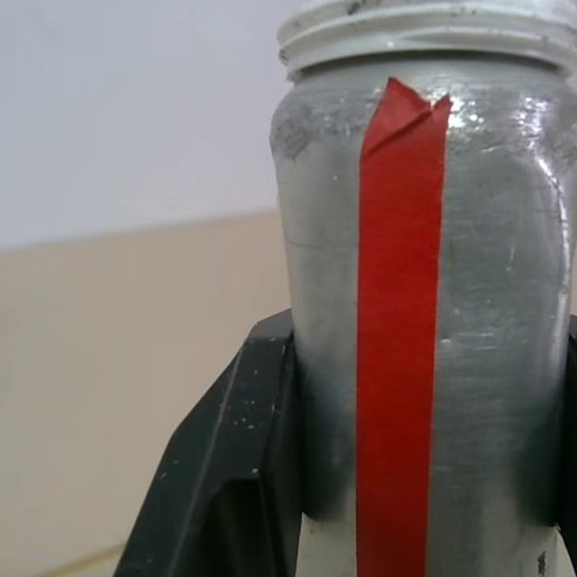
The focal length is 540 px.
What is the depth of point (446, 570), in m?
0.07
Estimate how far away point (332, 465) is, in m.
0.07
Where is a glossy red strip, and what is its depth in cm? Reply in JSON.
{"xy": [407, 136], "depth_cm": 5.9}
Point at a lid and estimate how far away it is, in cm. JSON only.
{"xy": [488, 15], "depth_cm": 5.9}
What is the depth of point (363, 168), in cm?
6.0
